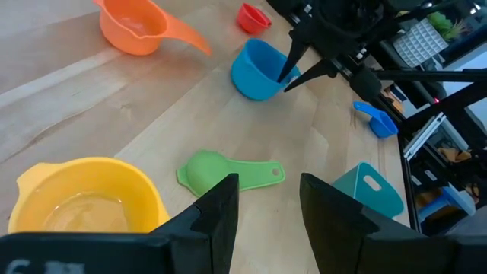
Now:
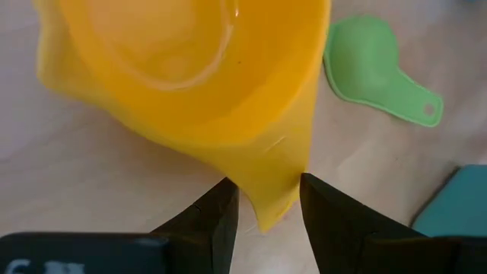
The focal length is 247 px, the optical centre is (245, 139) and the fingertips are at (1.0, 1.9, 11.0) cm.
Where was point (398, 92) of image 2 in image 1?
[248, 174]
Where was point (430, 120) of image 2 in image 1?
[280, 177]
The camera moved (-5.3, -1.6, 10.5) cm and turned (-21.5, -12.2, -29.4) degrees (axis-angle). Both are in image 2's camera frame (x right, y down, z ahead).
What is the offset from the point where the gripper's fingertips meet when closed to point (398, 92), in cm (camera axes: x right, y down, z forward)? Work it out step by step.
Match in image 1: (248, 174)
Lens distortion: small
Without the rotation = (248, 174) rotated by (21.5, 12.2, 29.4) degrees = (306, 94)
Disparity in x = 306 - 398 = -92 px
Pixels from centre = 306 - 245 = 61 px
Depth = (focal length · move right - pixels from centre · move ahead) / disparity = (247 · (-5.3) - 61 · 10.5) / (-92) = (-1309.1 - 640.5) / (-92) = -1949.6 / (-92) = 21.2 cm
Right of the camera ≈ 13.3 cm
Down from the camera ≈ -4.1 cm
From the fingertips = (right, down, depth) - fingertips = (13.3, -4.1, 21.2) - (1.0, 1.9, 11.0) = (12.3, -6.0, 10.2) cm
Between the fingers? no
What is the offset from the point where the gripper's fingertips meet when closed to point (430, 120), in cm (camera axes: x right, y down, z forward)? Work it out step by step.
Match in image 1: (280, 177)
Lens distortion: small
Without the rotation = (280, 177) rotated by (21.5, 12.2, 29.4) degrees = (334, 114)
Disparity in x = 334 - 430 = -96 px
Pixels from centre = 334 - 245 = 89 px
Depth = (focal length · move right - pixels from centre · move ahead) / disparity = (247 · (-5.3) - 89 · 10.5) / (-96) = (-1309.1 - 934.5) / (-96) = -2243.6 / (-96) = 23.4 cm
Right of the camera ≈ 17.8 cm
Down from the camera ≈ -1.8 cm
From the fingertips = (right, down, depth) - fingertips = (17.8, -1.8, 23.4) - (1.0, 1.9, 11.0) = (16.8, -3.7, 12.4) cm
Between the fingers? no
